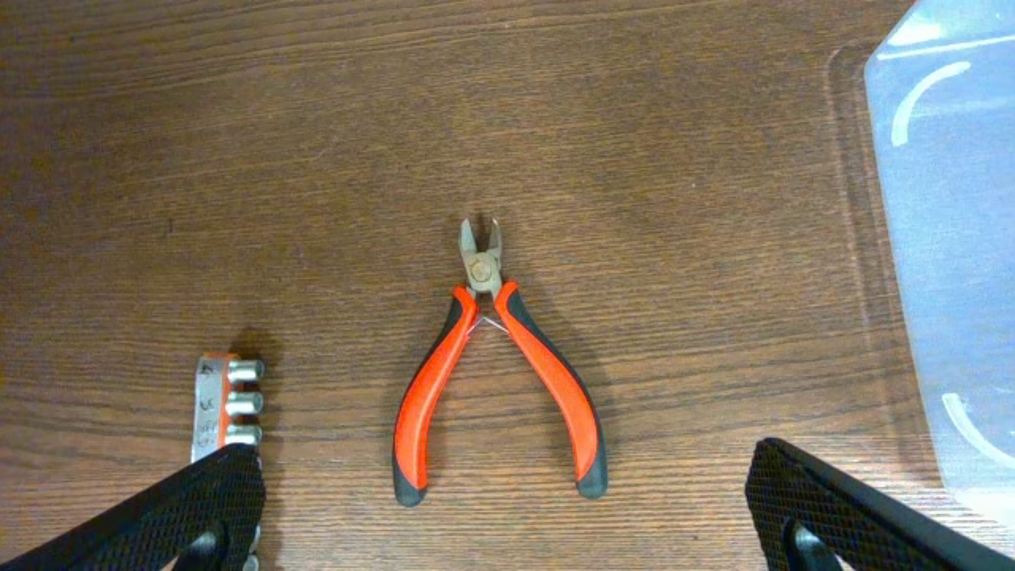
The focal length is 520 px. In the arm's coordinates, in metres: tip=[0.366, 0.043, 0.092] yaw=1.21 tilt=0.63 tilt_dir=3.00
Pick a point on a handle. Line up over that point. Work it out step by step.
Handle: at (562, 381)
Going straight down, the gripper lands at: (548, 420)
Gap right in the image: about 0.006 m
Gap up in the image: about 0.015 m
Image right, in the arm's axes = (cos(yaw), sin(yaw)) = (cos(1.21), sin(1.21)) = (0.353, 0.936)
Image up, in the arm's axes = (-sin(yaw), cos(yaw)) = (-0.936, 0.353)
Move = gap right * image right + gap up * image up = 0.006 * (0.353, 0.936) + 0.015 * (-0.936, 0.353) = (-0.012, 0.011) m
Target = tip + move = (0.366, 0.043) + (-0.012, 0.011) = (0.354, 0.054) m
Distance to move = sqrt((-0.012)^2 + 0.011^2) = 0.016 m
Lined up to begin with (within 0.02 m)? 0.016 < 0.02, so yes
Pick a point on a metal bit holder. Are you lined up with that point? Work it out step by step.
Metal bit holder: at (230, 402)
Going straight down, the gripper lands at: (548, 420)
Gap right in the image: about -0.121 m
Gap up in the image: about 0.006 m
Image right, in the arm's axes = (cos(yaw), sin(yaw)) = (cos(1.21), sin(1.21)) = (0.353, 0.936)
Image up, in the arm's axes = (-sin(yaw), cos(yaw)) = (-0.936, 0.353)
Move = gap right * image right + gap up * image up = -0.121 * (0.353, 0.936) + 0.006 * (-0.936, 0.353) = (-0.048, -0.111) m
Target = tip + move = (0.366, 0.043) + (-0.048, -0.111) = (0.318, -0.068) m
Distance to move = sqrt((-0.048)^2 + (-0.111)^2) = 0.121 m
Lined up (within 0.02 m)? 0.121 >= 0.02, so no
